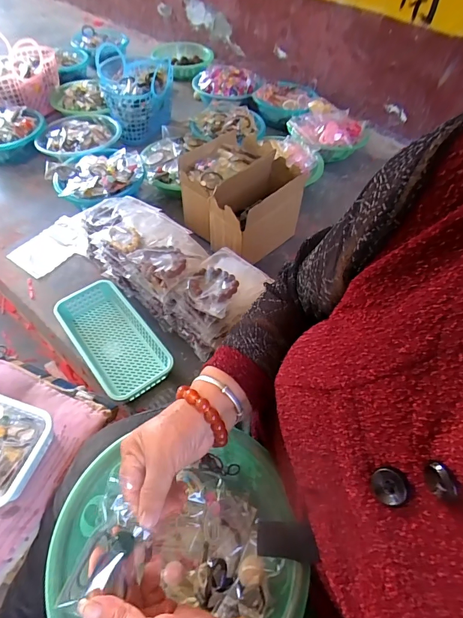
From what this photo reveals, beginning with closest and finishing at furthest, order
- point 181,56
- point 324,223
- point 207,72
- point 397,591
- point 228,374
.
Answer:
point 397,591, point 228,374, point 324,223, point 207,72, point 181,56

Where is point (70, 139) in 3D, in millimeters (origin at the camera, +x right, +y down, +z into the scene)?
(-467, -491, 1060)

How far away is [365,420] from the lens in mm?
249

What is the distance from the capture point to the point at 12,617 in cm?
50.6

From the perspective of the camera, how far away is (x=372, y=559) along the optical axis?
0.23m

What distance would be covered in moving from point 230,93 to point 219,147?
0.55 metres

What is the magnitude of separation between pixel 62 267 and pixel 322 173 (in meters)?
0.74

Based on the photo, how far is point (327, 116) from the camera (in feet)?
3.75

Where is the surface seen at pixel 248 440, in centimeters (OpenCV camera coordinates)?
(1.9, 14.7, 41.0)

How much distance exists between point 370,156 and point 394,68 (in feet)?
0.87

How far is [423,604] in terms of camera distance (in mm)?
206

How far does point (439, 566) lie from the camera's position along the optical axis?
0.20 m

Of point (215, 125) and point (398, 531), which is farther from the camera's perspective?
point (215, 125)

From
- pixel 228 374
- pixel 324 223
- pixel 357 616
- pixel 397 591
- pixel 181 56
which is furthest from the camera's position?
pixel 181 56

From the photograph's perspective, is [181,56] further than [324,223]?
Yes

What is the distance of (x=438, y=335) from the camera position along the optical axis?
210mm

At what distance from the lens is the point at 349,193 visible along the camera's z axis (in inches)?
42.94

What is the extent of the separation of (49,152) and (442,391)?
117.5 cm

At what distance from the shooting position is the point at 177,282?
666 mm

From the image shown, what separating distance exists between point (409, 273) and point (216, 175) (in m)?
0.66

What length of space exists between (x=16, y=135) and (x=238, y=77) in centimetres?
76.1

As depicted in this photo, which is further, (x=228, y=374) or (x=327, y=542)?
(x=228, y=374)

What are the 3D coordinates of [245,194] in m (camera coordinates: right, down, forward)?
(0.033, -0.269, 0.856)
